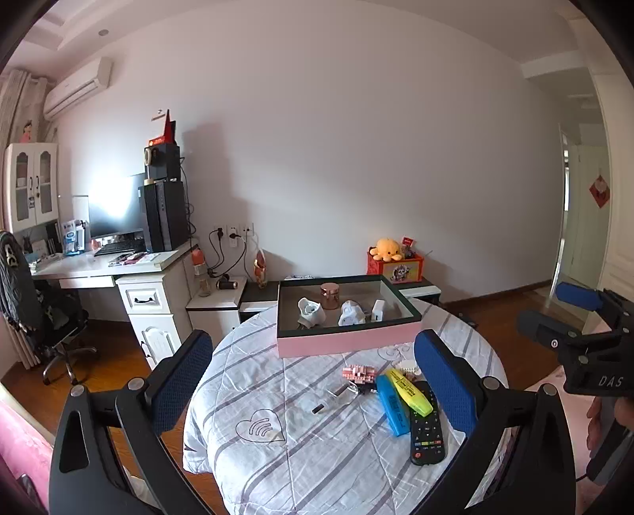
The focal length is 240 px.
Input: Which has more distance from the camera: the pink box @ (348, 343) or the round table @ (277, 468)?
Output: the pink box
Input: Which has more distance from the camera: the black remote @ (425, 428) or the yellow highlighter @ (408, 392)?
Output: the yellow highlighter
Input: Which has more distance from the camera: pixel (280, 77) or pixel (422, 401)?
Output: pixel (280, 77)
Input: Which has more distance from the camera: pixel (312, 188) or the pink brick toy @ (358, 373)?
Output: pixel (312, 188)
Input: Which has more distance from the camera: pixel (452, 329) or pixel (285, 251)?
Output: pixel (285, 251)
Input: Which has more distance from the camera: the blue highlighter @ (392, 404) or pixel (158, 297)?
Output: pixel (158, 297)
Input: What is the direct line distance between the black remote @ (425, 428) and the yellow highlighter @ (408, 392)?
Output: 62 mm
